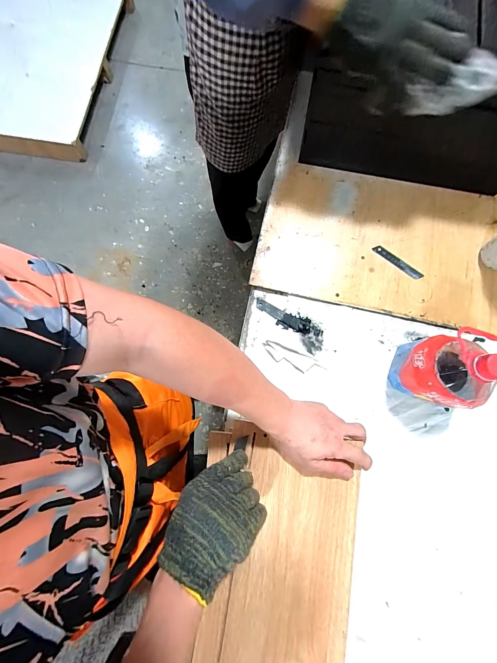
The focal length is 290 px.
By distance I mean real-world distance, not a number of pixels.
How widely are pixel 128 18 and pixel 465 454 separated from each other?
231.6cm

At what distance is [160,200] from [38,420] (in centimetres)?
143.4

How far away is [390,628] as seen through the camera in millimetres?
411

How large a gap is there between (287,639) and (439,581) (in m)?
0.24

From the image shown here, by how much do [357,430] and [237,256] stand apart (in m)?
1.13

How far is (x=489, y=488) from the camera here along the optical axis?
45.2 centimetres

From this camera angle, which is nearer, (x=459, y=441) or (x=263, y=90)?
(x=459, y=441)

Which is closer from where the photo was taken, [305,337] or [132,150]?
[305,337]

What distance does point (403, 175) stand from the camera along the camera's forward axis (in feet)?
1.76

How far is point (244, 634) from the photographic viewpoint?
0.36 metres

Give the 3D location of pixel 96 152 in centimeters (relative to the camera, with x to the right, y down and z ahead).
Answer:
(-77.9, -91.9, 148.4)

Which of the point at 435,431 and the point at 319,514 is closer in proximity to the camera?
the point at 319,514

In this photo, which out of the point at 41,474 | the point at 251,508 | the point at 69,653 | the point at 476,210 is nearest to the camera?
the point at 41,474

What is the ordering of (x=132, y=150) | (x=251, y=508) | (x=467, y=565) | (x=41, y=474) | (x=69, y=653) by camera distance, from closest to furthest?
(x=41, y=474), (x=251, y=508), (x=467, y=565), (x=69, y=653), (x=132, y=150)

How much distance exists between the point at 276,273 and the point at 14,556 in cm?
45.9

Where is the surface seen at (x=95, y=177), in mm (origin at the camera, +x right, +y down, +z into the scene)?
(-779, -782, 1468)

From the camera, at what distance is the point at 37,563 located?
0.759 feet

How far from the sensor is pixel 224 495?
1.049 feet

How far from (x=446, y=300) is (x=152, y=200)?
1358mm

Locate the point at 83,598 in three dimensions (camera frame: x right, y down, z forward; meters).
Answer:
(-0.154, 0.249, 0.270)

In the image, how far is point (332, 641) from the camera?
0.36 m

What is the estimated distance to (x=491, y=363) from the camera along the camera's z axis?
1.106 ft

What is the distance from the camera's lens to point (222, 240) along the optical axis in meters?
1.40
